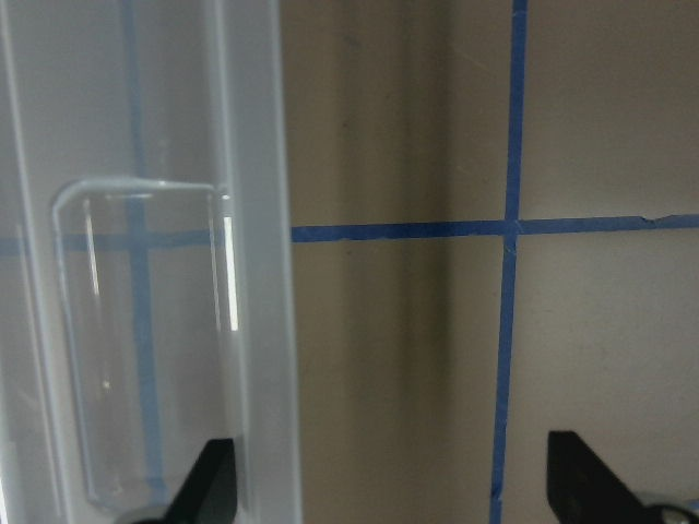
**From the camera, how far is pixel column 606, row 503?
A: 11.2 cm
B: 17.1 cm**
A: 11.2 cm

**How far from the camera would you say pixel column 354, row 240 is?
A: 15.8 cm
B: 7.8 cm
C: 32.2 cm**
C: 32.2 cm

**Please report the distance between the lens and pixel column 507, row 226.
A: 34.2 cm
B: 17.3 cm**
A: 34.2 cm

**20 cm: is pixel column 502, row 215 farther than that from the camera?
A: No
B: Yes**
B: Yes

**Depth to pixel column 224, row 368, please.
A: 11.5 cm
B: 19.1 cm
C: 31.7 cm**
C: 31.7 cm

**What's the distance to pixel column 510, row 233 from the camera position?
A: 20.7 cm
B: 34.3 cm**
B: 34.3 cm

**depth of pixel column 37, row 489
A: 49.6 cm
B: 30.5 cm**
B: 30.5 cm

**From pixel column 37, row 489, how far is pixel column 510, row 233?
A: 34.0 cm
B: 149.6 cm
C: 71.4 cm**
A: 34.0 cm

